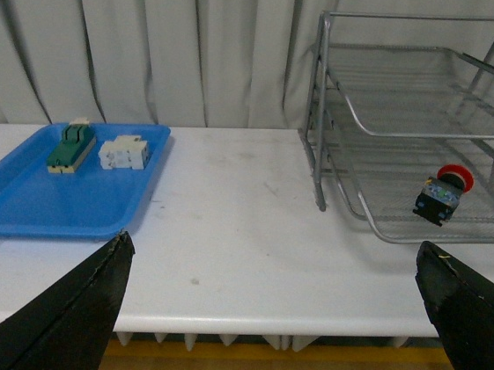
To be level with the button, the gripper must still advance 230 millimeters.
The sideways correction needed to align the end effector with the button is 210 millimeters right.
